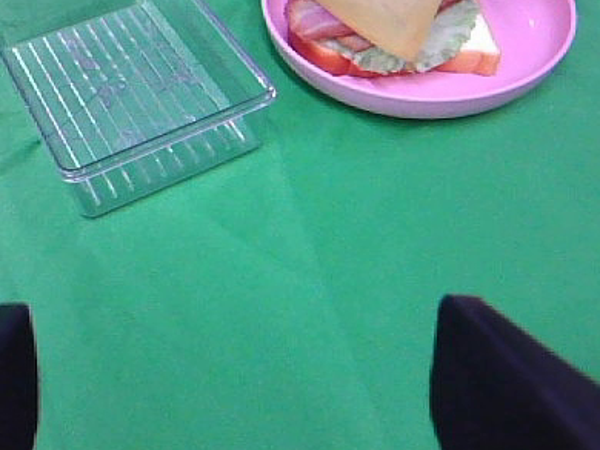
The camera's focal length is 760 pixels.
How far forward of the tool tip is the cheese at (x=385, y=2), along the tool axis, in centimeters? 36.4 cm
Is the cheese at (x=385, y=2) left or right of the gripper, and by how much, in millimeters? 99 mm to the right
